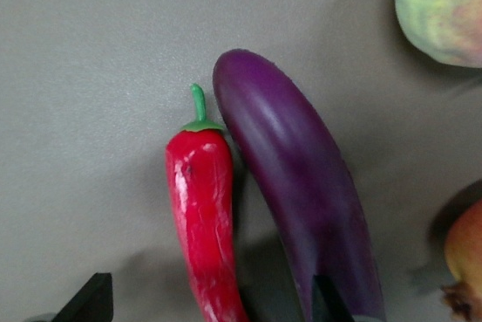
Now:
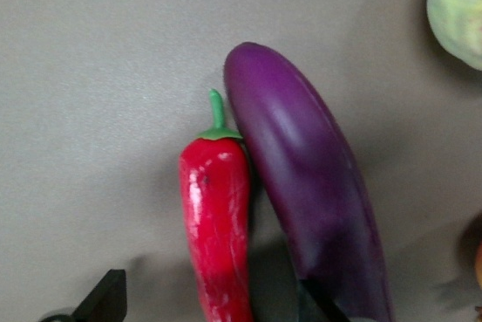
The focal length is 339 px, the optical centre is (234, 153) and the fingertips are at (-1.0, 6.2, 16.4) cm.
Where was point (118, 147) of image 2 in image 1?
[103, 142]
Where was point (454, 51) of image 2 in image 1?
[419, 45]
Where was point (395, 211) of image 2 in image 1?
[371, 200]
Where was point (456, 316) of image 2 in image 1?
[427, 297]
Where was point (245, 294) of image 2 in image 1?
[232, 277]
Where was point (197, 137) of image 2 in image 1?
[180, 130]
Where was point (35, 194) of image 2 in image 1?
[25, 187]
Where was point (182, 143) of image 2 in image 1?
[165, 136]
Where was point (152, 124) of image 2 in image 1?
[136, 119]
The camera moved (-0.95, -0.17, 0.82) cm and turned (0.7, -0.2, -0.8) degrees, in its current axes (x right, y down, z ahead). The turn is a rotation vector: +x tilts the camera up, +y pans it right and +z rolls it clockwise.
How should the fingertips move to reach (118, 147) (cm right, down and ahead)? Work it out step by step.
In image 1: (103, 142)
Lens distortion: small
With the camera's turn undone = (103, 142) rotated by (-0.7, 0.2, 0.8) degrees = (105, 144)
Parallax in x = 105 - 118 = -13 px
Pixels from centre = 105 - 234 = -129 px
Depth = (focal length × move right - pixels from centre × move ahead) / parallax = (339 × (-0.95) - (-129) × 0.82) / (-13) = (-322.05 - (-105.78)) / (-13) = -216.27 / (-13) = 16.6 cm
Right of the camera = (x - centre x) × depth / focal length = (118 - 234) × 16.6 / 339 = -5.7 cm
Down from the camera = (y - centre y) × depth / focal length = (147 - 153) × 16.6 / 339 = -0.3 cm
Offset = (right, down, depth) - fingertips = (-5.7, -0.3, 16.6) - (-1.0, 6.2, 16.4) = (-4.7, -6.5, 0.2) cm
Is that point where the fingertips would close? no
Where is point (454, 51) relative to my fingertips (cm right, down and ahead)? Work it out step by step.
In image 1: (419, 45)
Lens distortion: small
With the camera's turn undone = (419, 45) rotated by (-0.7, 0.2, 0.8) degrees = (421, 52)
Parallax in x = 421 - 454 = -33 px
Pixels from centre = 421 - 234 = 187 px
Depth = (focal length × move right - pixels from centre × move ahead) / parallax = (339 × (-0.95) - 187 × 0.82) / (-33) = (-322.05 - 153.34) / (-33) = -475.39 / (-33) = 14.4 cm
Right of the camera ≈ 9.5 cm
Down from the camera ≈ -4.4 cm
Offset = (right, down, depth) - fingertips = (9.5, -4.4, 14.4) - (-1.0, 6.2, 16.4) = (10.5, -10.6, -2.0) cm
Is that point where the fingertips would close? no
